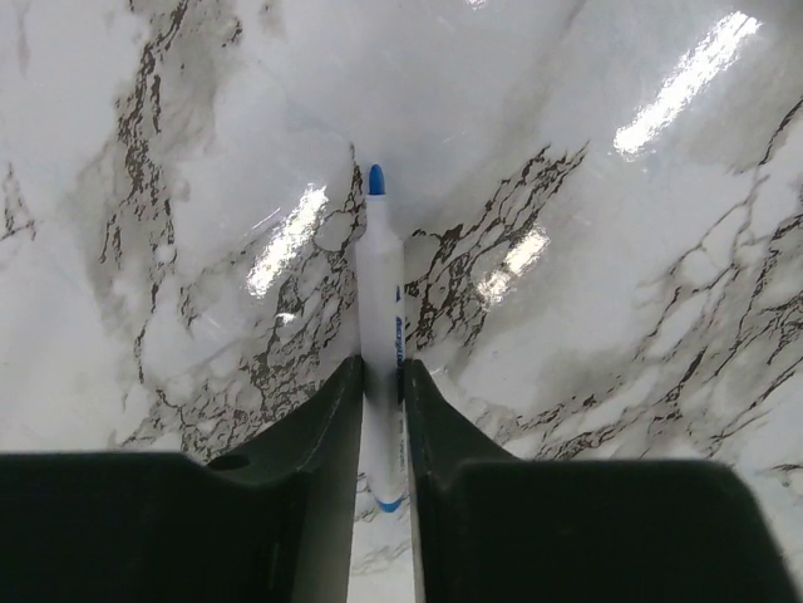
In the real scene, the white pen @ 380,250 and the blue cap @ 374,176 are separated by 19 mm, point to point.
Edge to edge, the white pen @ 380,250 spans 12 mm.
